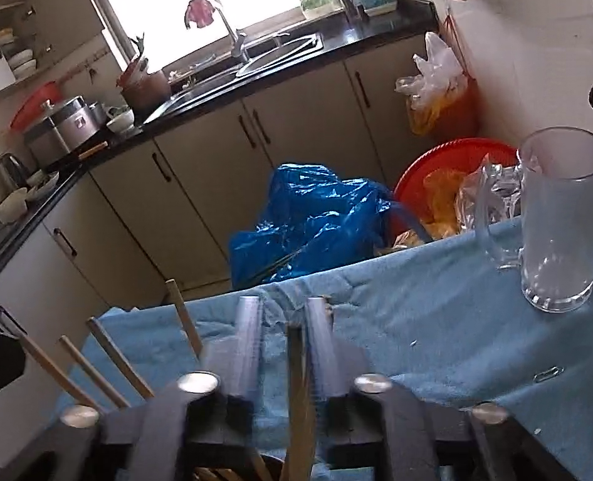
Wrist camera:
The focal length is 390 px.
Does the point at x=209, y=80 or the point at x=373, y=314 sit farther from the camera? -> the point at x=209, y=80
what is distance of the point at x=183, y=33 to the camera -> 166 centimetres
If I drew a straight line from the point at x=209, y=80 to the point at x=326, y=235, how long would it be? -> 123 centimetres
